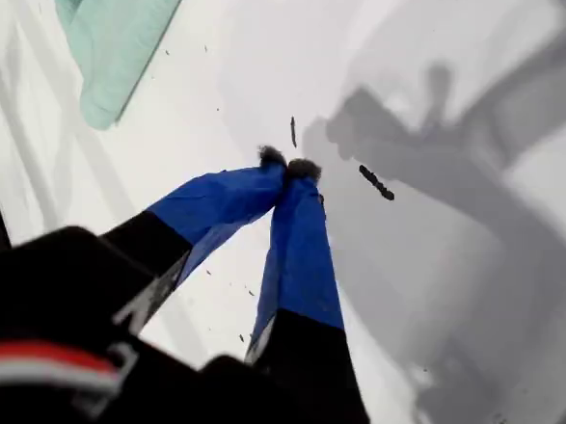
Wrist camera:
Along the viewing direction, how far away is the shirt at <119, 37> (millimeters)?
238 mm

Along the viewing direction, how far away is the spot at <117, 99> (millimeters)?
261 mm

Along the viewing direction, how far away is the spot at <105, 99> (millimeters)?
271 mm

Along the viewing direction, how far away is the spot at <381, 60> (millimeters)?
130 mm

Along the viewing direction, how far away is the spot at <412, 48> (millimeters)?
123 mm

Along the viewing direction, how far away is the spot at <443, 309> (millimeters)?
135 mm

